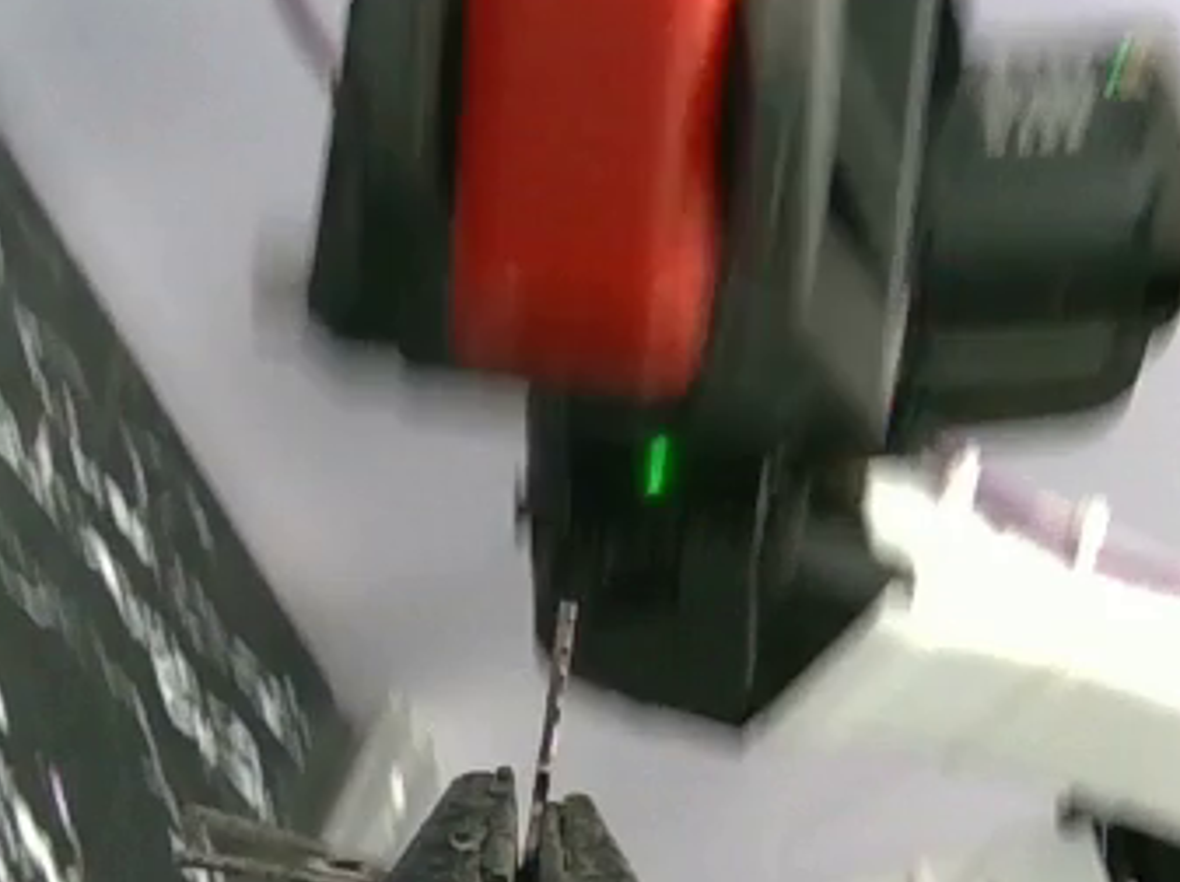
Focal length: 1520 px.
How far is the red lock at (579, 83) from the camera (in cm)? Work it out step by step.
Physical size ≈ 1.7 cm
Edges: (464, 76), (723, 93)
Size in the image = √((723 - 464)² + (93 - 76)²) = 260 px
Distance from the camera = focal length × physical size / size in the image = 1520 × 1.7 / 260 = 9.9 cm
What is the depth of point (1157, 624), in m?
0.351
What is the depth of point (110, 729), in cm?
59.5
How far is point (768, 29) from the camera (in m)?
0.098
